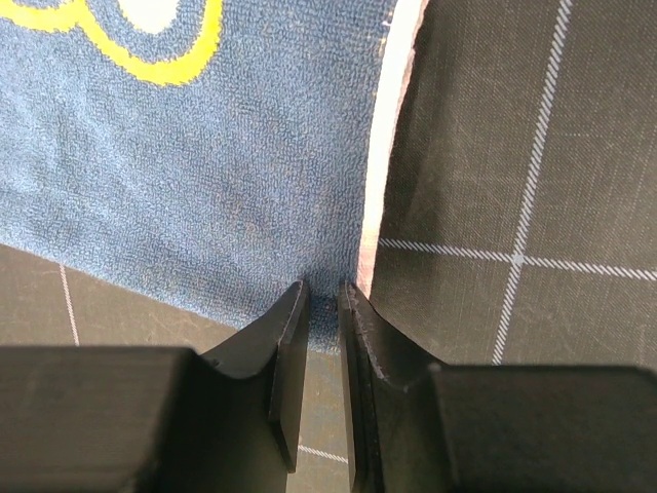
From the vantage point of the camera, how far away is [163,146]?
155 millimetres

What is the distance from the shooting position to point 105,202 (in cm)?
17.2

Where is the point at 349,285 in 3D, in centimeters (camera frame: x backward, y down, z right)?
(-14.3, 1.4, 0.7)

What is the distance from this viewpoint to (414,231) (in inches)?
5.65

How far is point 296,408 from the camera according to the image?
112mm

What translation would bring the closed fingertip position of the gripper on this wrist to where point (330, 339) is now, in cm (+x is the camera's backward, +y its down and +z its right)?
(-1.1, 1.9, 0.3)

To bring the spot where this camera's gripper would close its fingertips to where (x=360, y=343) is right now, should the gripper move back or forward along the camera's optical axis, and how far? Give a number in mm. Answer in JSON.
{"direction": "back", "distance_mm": 57}

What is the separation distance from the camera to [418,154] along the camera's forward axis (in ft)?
0.444

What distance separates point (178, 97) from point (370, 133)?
73 millimetres

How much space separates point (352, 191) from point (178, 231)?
0.076 meters

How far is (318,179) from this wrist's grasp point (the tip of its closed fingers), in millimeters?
42

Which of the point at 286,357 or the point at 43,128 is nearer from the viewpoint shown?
the point at 286,357

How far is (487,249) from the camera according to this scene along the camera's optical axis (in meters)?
0.137

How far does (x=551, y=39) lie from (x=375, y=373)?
4.28 inches

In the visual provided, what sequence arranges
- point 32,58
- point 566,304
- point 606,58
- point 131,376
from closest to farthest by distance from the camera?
point 131,376 < point 606,58 < point 566,304 < point 32,58

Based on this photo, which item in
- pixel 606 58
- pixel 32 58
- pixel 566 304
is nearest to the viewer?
pixel 606 58

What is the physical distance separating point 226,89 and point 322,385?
0.126 meters

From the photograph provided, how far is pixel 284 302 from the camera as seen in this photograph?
0.119 meters

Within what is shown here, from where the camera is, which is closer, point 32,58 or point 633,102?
point 633,102

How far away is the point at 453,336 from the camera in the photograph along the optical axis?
0.151m

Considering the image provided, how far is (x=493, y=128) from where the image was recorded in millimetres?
126

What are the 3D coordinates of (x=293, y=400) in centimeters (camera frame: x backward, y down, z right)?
(-10.1, 3.9, -0.9)

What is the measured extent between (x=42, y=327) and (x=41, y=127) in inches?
4.75

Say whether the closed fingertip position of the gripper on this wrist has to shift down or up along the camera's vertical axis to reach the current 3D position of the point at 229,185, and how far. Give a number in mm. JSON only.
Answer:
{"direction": "up", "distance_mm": 41}

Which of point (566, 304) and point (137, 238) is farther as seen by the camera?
point (137, 238)

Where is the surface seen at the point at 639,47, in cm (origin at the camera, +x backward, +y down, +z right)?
(-10.9, -5.4, 8.4)

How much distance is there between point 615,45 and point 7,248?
0.283 m
